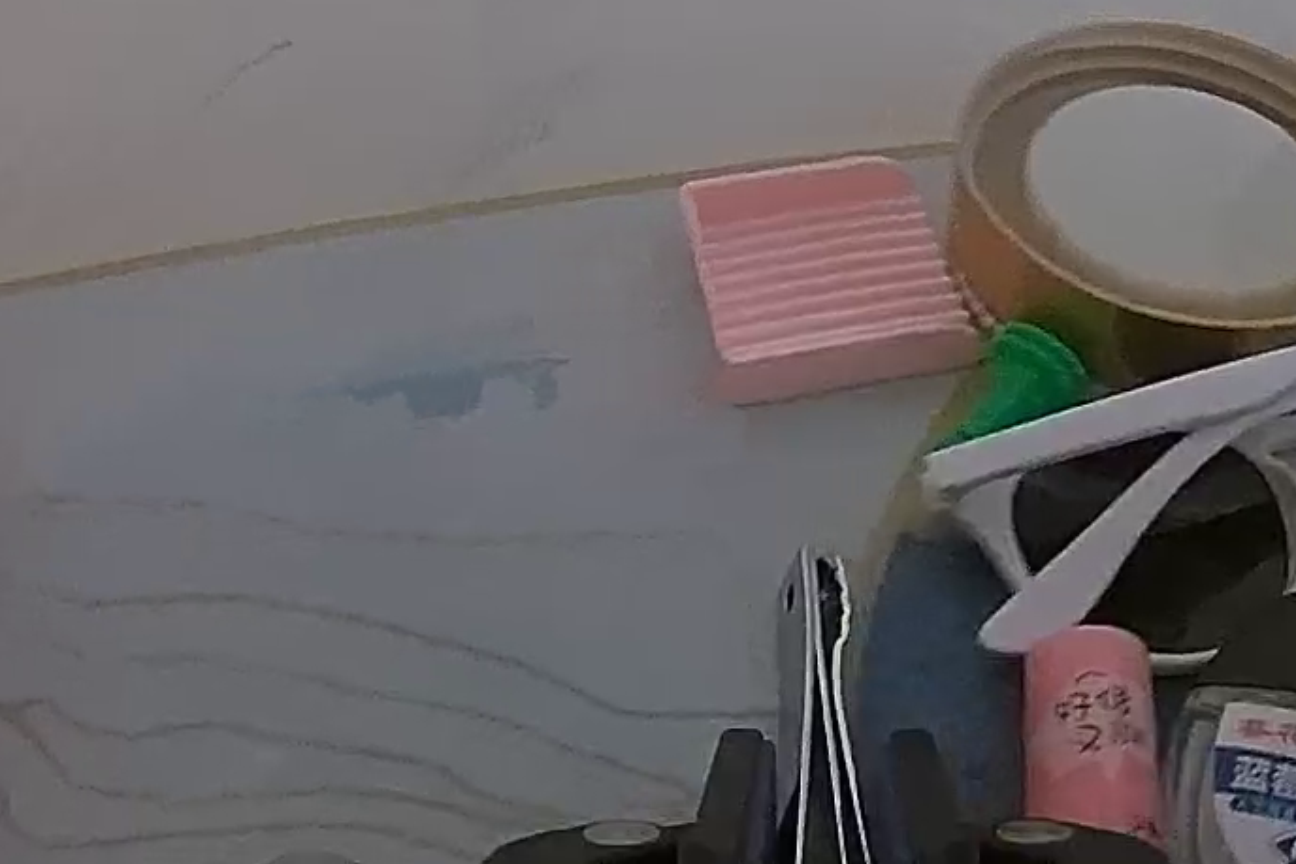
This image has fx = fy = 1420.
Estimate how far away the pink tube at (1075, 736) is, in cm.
17.0
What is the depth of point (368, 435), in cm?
21.3
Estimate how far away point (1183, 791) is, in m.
0.164
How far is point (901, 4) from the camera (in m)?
0.287
